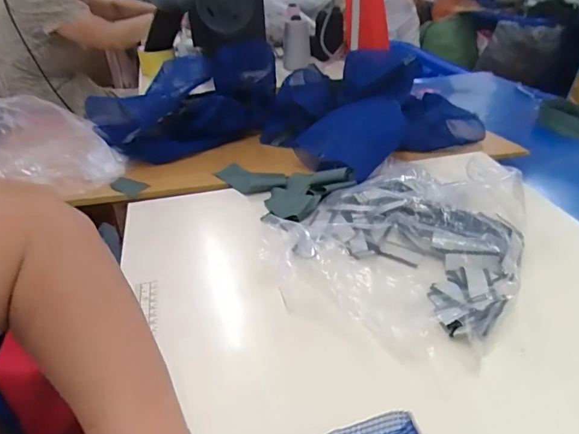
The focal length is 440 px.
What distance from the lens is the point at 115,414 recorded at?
0.242 m

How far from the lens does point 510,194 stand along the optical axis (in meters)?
0.499

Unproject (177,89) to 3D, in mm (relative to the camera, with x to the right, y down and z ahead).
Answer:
(-187, -212, 751)

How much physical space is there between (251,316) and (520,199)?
33.2cm

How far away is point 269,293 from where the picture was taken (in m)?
0.427

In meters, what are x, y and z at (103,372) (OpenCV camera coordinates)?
(-0.107, 0.090, 0.253)

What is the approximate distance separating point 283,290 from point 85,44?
44.27 inches

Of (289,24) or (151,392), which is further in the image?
(289,24)

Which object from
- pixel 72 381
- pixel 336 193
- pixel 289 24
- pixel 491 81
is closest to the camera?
pixel 72 381

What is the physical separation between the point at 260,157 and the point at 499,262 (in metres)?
0.418

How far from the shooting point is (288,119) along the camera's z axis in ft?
2.454

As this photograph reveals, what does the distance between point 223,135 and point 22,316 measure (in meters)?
0.561

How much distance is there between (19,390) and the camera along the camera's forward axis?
1.838ft

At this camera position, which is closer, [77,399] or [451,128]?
[77,399]

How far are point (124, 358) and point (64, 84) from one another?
1.326 metres

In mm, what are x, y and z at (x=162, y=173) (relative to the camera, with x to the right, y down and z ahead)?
(-190, -65, 663)

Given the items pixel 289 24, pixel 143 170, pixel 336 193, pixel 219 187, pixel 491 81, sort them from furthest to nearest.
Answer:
1. pixel 491 81
2. pixel 289 24
3. pixel 143 170
4. pixel 219 187
5. pixel 336 193

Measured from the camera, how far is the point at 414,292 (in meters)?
0.409

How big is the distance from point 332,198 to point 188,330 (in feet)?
0.770

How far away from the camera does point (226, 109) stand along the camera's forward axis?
743 mm

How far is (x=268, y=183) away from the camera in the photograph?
59.6 cm

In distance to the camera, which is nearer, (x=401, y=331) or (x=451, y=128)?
(x=401, y=331)

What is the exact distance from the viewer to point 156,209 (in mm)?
579
